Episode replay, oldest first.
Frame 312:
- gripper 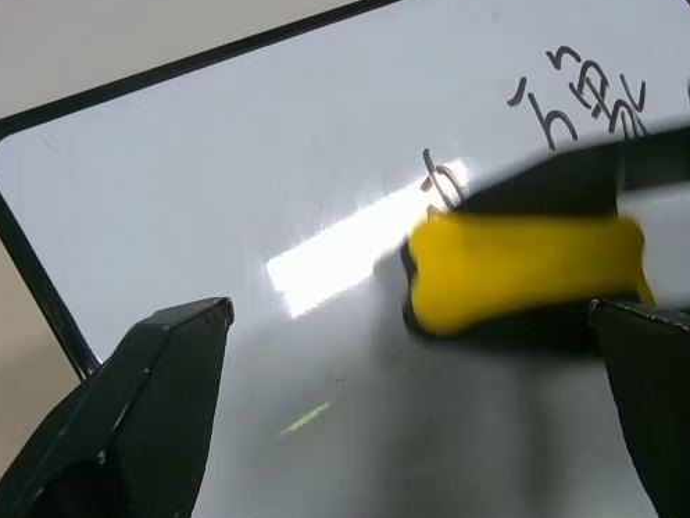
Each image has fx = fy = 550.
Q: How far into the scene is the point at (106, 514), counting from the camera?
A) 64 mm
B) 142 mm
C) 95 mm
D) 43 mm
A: A) 64 mm
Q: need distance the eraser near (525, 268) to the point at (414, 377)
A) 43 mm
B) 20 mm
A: A) 43 mm
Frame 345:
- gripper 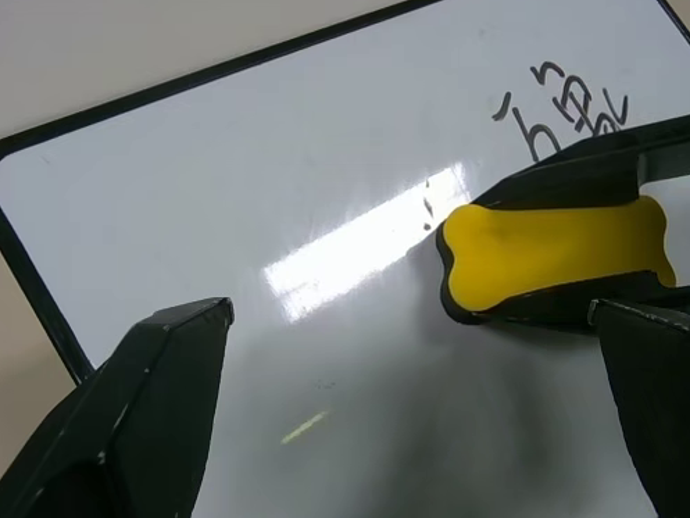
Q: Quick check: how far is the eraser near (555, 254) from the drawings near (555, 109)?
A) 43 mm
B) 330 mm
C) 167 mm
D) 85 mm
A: D) 85 mm
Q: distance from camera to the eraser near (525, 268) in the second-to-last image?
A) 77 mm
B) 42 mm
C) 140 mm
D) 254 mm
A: C) 140 mm
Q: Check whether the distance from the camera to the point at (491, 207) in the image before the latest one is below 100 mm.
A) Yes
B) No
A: B) No
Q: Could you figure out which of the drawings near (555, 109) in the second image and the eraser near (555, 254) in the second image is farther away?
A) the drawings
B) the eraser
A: A) the drawings
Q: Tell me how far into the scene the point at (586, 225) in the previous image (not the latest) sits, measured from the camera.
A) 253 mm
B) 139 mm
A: B) 139 mm
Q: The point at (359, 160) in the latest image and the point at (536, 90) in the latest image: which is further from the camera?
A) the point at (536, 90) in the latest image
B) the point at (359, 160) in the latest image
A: A) the point at (536, 90) in the latest image
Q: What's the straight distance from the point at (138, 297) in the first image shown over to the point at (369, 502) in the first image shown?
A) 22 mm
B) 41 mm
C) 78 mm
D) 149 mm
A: C) 78 mm
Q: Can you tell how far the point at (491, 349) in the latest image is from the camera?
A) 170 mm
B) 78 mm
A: A) 170 mm
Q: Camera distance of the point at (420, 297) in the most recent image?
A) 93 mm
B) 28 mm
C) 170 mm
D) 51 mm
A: C) 170 mm
